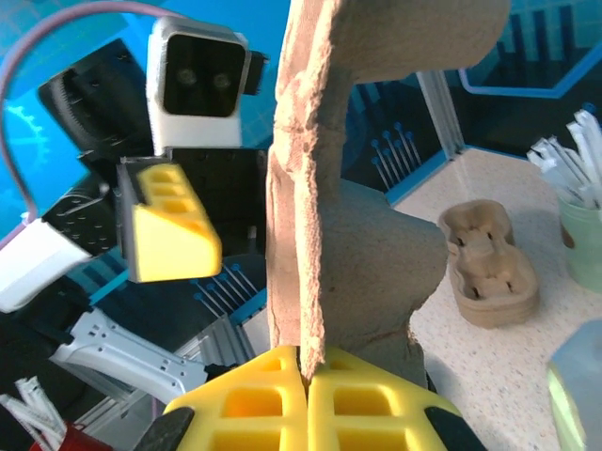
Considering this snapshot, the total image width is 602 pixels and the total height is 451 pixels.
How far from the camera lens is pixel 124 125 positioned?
0.805ft

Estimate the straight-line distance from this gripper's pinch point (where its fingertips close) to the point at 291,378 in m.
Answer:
0.021

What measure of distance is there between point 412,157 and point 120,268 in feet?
2.443

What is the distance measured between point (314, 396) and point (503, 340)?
0.561 meters

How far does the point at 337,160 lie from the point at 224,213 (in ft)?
0.488

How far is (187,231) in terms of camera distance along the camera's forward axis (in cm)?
14.1

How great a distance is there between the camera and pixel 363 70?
0.290 ft

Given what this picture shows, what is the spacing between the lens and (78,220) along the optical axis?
0.988 ft

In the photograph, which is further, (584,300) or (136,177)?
(584,300)

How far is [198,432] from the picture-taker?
5.7cm

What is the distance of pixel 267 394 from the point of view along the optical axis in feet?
0.234

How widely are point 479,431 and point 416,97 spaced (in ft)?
2.396

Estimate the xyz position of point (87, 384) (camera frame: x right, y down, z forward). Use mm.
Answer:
(-503, 364, 852)

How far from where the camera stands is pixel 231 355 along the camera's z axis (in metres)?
0.781

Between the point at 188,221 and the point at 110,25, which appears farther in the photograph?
the point at 110,25

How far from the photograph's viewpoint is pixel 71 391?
84.6 centimetres

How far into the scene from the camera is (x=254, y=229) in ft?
0.782

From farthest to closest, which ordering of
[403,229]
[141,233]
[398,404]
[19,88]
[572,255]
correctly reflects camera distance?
[19,88] → [572,255] → [141,233] → [403,229] → [398,404]

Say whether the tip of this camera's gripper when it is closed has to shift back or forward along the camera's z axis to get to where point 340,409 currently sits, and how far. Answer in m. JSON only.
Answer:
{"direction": "back", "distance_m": 0.023}

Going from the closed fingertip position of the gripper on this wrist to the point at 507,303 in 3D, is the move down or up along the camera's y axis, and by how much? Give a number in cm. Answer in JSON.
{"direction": "down", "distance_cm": 6.3}

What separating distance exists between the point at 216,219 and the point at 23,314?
35.8 centimetres

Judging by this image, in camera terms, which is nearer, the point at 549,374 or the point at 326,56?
the point at 326,56

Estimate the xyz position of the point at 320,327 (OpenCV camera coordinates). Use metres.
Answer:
(0.004, 0.020, 0.074)

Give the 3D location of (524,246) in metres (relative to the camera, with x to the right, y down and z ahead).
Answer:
(0.381, 0.030, 0.628)

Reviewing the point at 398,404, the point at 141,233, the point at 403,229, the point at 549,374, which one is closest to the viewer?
the point at 398,404

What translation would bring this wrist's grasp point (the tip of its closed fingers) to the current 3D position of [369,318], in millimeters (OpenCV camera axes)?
(17, -10, 7)

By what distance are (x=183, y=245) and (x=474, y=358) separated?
521 mm
